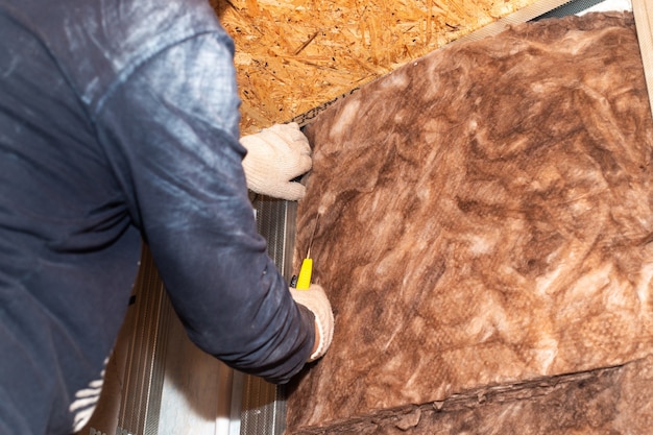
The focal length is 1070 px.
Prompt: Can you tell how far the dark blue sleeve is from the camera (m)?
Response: 1.17

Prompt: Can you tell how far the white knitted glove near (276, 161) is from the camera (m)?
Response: 1.73

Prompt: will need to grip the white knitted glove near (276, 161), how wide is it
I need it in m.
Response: 0.11

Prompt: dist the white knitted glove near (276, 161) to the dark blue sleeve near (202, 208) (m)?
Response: 0.57

